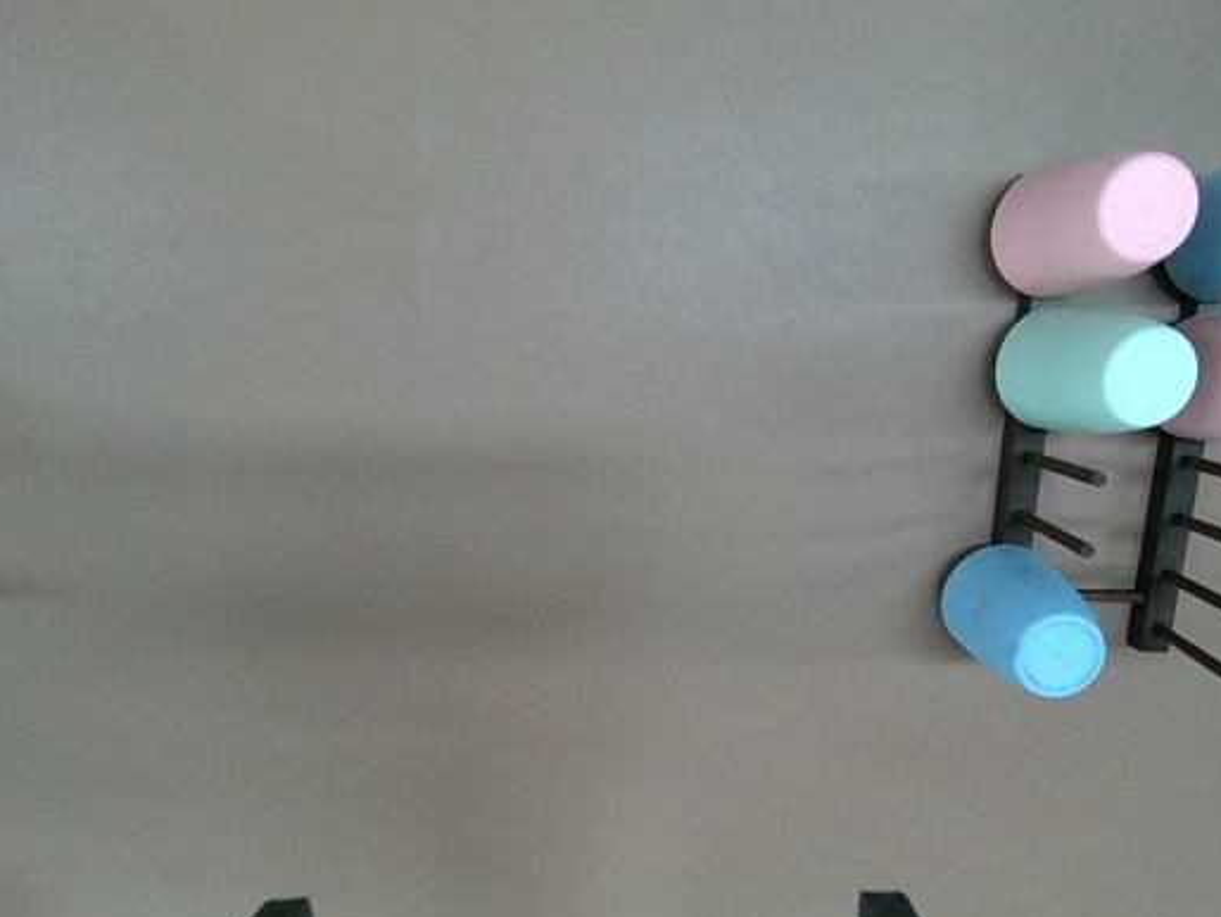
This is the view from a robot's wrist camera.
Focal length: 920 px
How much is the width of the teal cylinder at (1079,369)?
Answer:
0.068 m
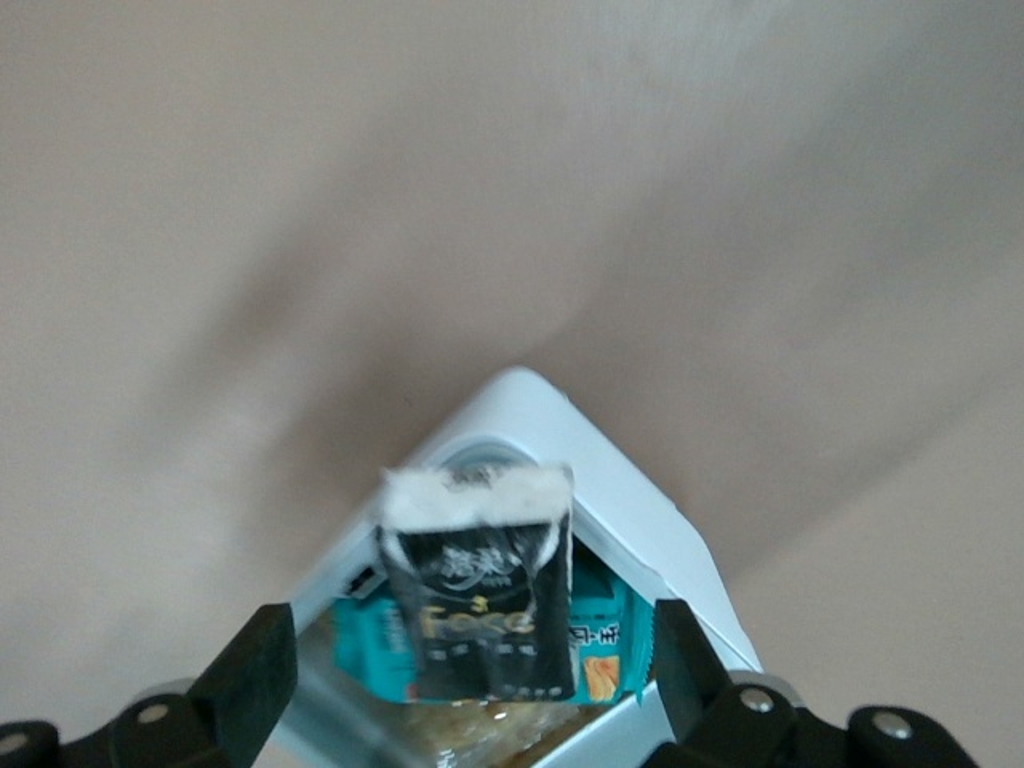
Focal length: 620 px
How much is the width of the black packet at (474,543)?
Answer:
0.047 m
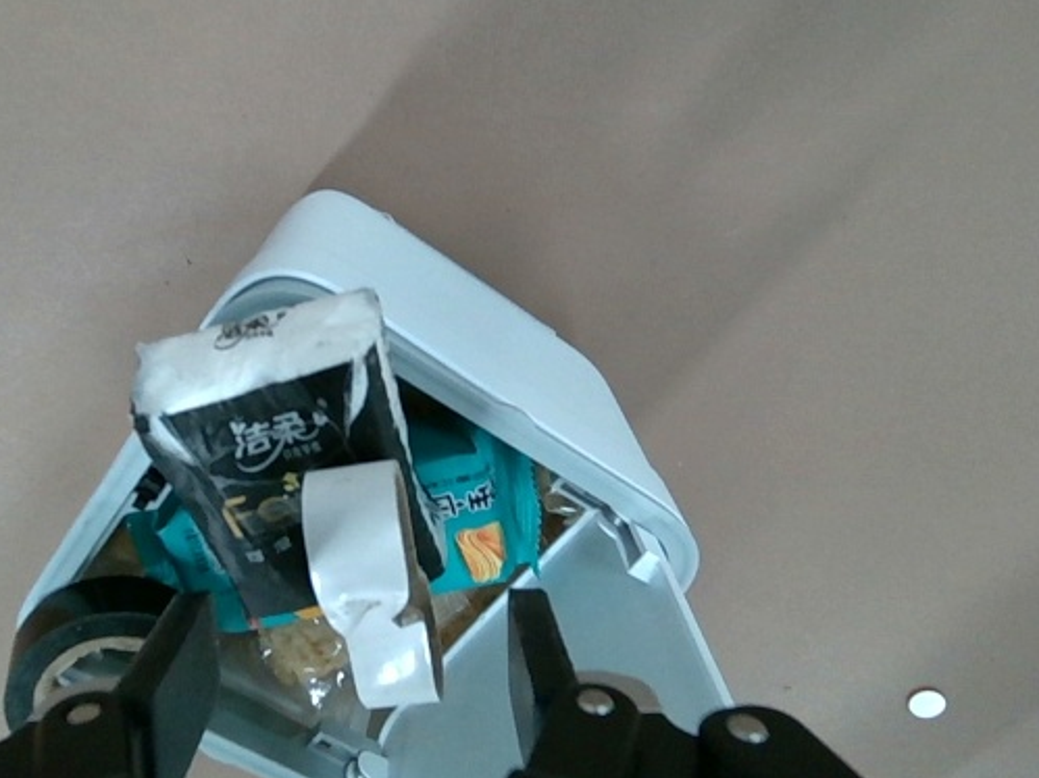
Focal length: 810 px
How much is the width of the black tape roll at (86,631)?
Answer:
0.027 m
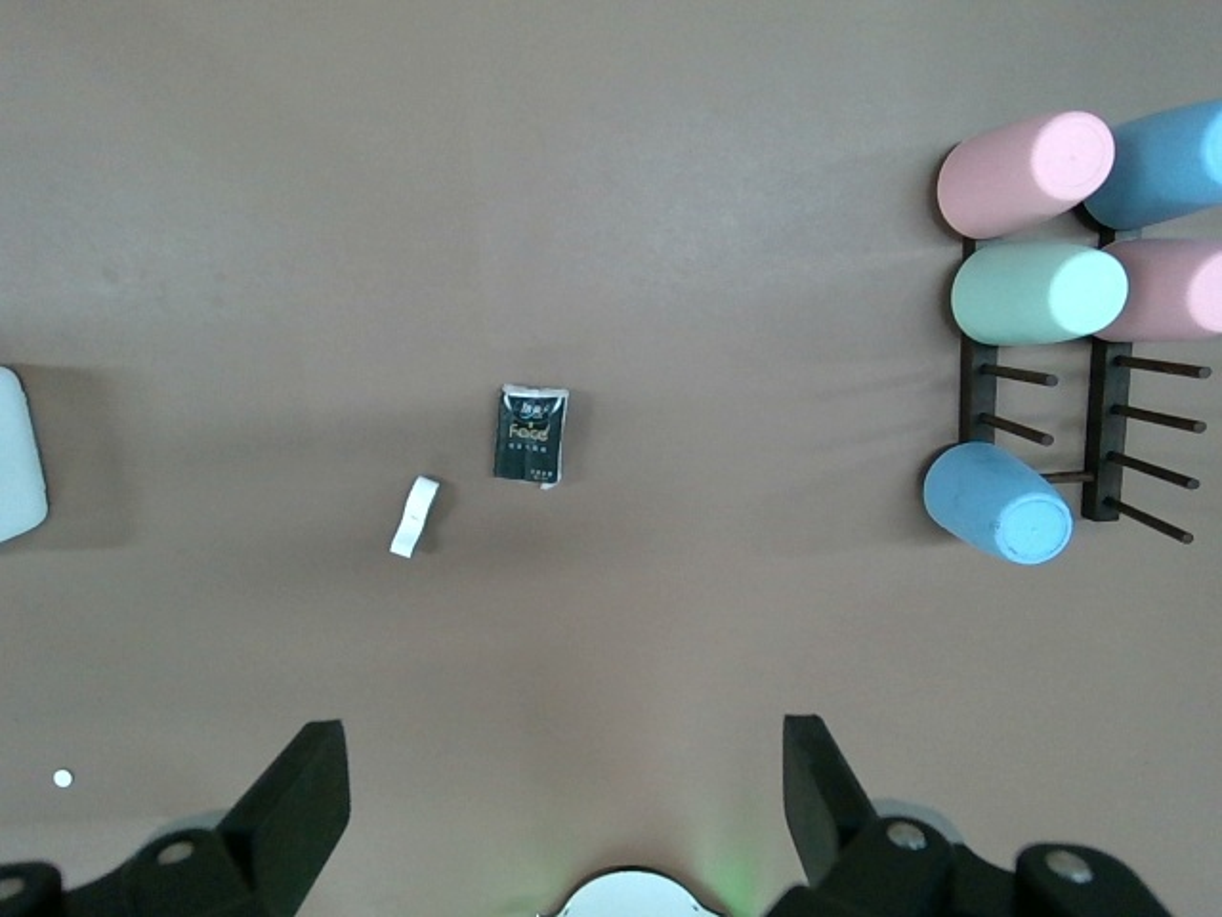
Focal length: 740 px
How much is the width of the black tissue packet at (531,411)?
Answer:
0.050 m
